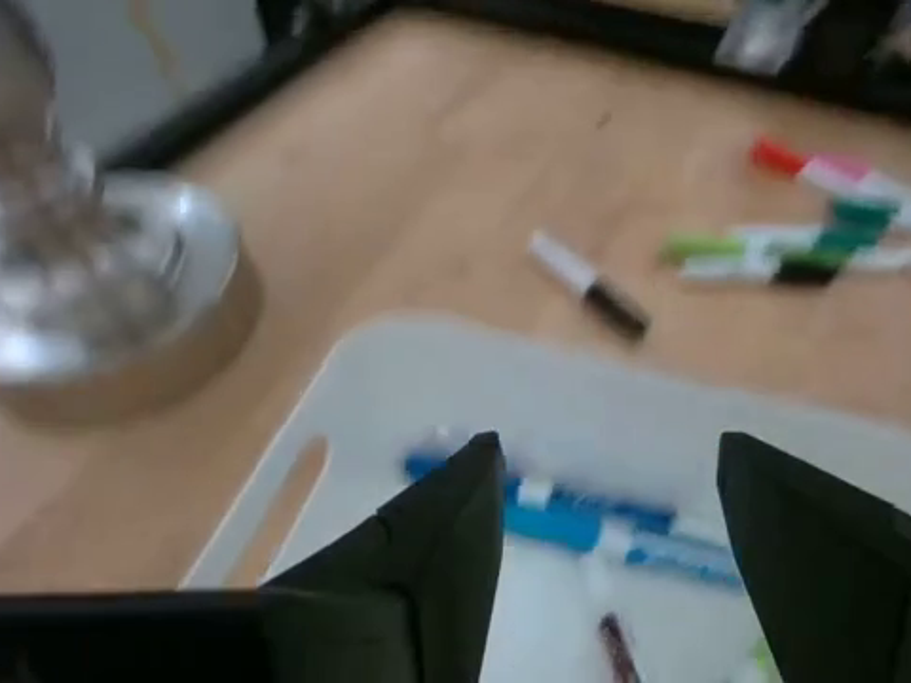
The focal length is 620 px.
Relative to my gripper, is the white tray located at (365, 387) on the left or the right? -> Confirmed: left.
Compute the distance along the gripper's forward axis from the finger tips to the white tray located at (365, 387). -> 91 millimeters forward.
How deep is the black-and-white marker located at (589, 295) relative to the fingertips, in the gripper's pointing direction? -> Roughly 208 millimeters.
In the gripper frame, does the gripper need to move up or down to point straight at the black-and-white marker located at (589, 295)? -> Move down.
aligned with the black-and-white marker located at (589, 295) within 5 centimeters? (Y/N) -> Y
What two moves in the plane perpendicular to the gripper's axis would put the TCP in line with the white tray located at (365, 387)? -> Shift 72 millimeters left and 27 millimeters down.
